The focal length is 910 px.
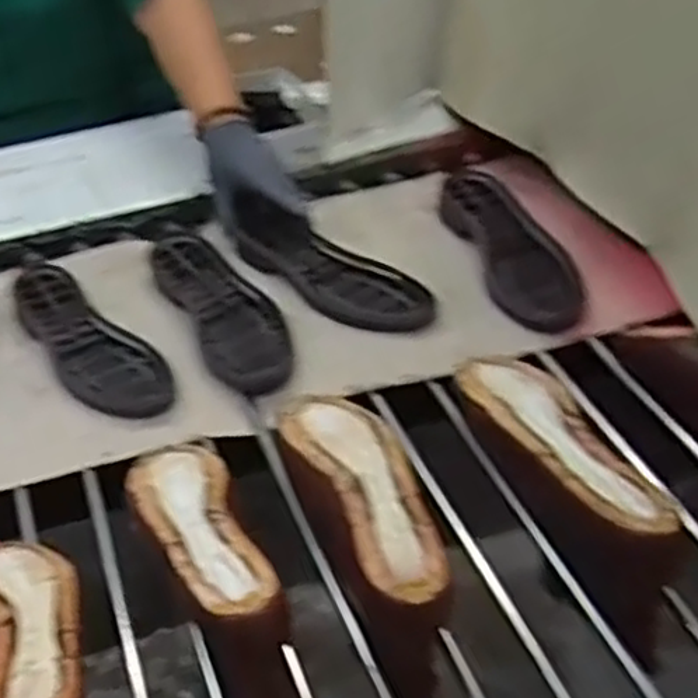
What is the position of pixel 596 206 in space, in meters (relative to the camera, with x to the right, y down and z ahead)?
(0.256, -0.149, 1.014)

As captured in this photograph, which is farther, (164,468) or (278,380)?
(278,380)

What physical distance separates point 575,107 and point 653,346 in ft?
0.999

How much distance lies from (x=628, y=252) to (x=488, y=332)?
0.163m

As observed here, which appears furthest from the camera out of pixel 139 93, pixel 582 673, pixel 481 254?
pixel 139 93

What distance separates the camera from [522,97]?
110.3 cm

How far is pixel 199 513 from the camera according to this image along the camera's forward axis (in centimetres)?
68.2

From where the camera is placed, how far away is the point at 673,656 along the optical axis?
80.2 centimetres

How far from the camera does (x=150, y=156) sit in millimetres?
1214

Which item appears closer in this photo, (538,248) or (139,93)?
(538,248)

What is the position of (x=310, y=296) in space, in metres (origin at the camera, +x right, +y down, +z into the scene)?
(-0.043, -0.056, 0.979)

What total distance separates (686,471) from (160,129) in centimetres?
83.4

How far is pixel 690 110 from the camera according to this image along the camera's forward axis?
35.70 inches

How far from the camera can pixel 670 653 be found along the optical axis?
0.805m

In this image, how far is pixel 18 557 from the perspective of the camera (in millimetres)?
664

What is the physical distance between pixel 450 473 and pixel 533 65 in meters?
0.505

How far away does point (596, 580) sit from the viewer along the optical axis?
28.97 inches

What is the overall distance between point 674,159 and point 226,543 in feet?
1.865

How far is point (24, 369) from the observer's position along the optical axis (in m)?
0.891

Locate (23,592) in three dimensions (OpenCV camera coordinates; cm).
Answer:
(-23.3, 17.4, 61.9)

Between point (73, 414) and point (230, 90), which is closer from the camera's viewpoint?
point (73, 414)

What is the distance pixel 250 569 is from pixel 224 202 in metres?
0.548

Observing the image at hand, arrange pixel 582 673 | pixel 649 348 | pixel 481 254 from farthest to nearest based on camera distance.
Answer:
pixel 481 254 > pixel 649 348 > pixel 582 673
